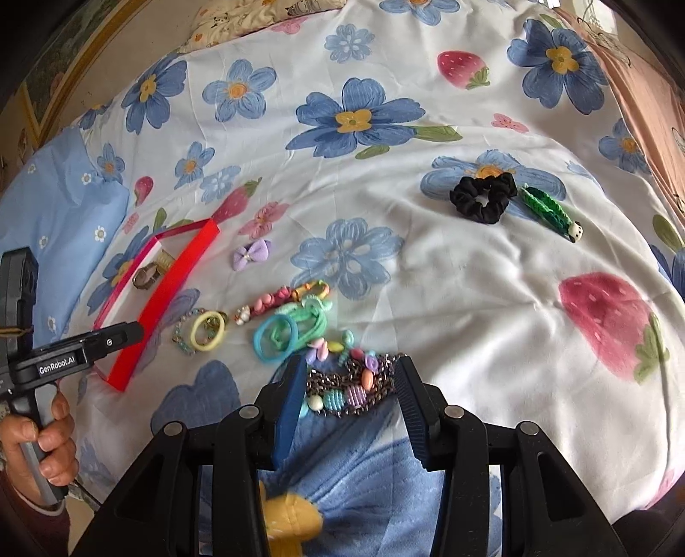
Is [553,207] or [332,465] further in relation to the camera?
[553,207]

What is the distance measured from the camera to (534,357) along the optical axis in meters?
0.13

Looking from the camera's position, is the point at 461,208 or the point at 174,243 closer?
the point at 461,208

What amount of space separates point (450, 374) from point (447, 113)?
19.09 inches

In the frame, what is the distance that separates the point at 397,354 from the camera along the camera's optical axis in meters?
0.17

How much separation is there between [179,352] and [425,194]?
314 millimetres

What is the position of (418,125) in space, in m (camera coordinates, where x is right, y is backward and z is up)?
(0.130, -0.397, 0.306)

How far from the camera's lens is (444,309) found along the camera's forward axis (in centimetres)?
17.9

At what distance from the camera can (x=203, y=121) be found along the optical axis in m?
0.48

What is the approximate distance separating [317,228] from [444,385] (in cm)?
21.5

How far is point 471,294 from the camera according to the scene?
181 mm

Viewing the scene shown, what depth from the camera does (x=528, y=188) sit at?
0.23m

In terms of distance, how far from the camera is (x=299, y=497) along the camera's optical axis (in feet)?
0.38

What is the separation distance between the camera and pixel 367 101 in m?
0.46

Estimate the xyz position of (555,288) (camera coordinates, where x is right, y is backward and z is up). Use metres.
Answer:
(0.165, -0.162, 0.004)

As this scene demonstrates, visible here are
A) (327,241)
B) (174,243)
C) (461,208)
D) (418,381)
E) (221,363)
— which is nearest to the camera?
(418,381)

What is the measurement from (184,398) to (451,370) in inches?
8.27
